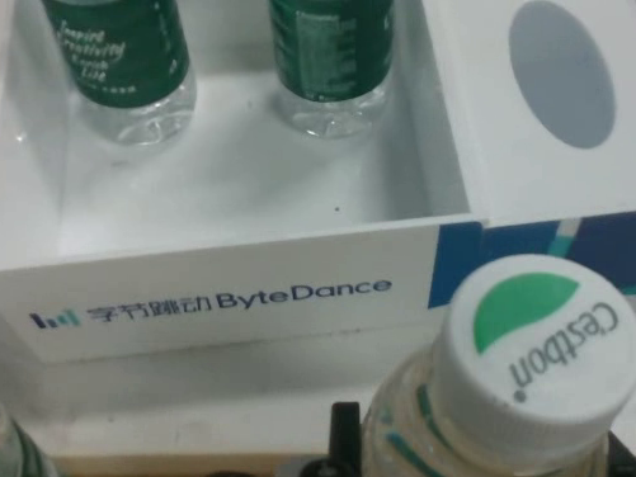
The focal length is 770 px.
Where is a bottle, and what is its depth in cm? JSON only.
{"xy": [123, 47], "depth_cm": 34.8}
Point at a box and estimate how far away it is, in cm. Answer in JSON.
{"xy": [589, 152], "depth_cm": 30.7}
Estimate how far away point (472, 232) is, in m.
0.294
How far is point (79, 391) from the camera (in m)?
0.343
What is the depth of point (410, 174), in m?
0.392
